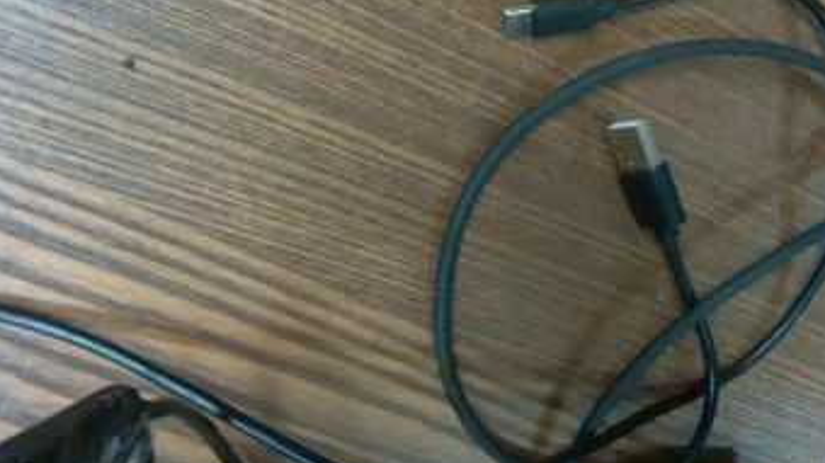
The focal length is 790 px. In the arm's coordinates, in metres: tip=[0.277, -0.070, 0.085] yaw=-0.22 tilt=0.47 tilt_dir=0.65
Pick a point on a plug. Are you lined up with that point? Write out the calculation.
Plug: at (566, 10)
Where the gripper would land: (368, 258)
Gap right in the image ~ 0.048 m
Gap up in the image ~ 0.059 m
Image right, in the arm's axes = (cos(yaw), sin(yaw)) = (cos(-0.22), sin(-0.22)) = (0.976, -0.218)
Image up, in the arm's axes = (-sin(yaw), cos(yaw)) = (0.218, 0.976)
Move = gap right * image right + gap up * image up = 0.048 * (0.976, -0.218) + 0.059 * (0.218, 0.976) = (0.060, 0.047) m
Target = tip + move = (0.277, -0.070) + (0.060, 0.047) = (0.337, -0.023) m
Length of the move = sqrt(0.060**2 + 0.047**2) = 0.076 m
Lined up (within 0.02 m)? 0.076 >= 0.02, so no
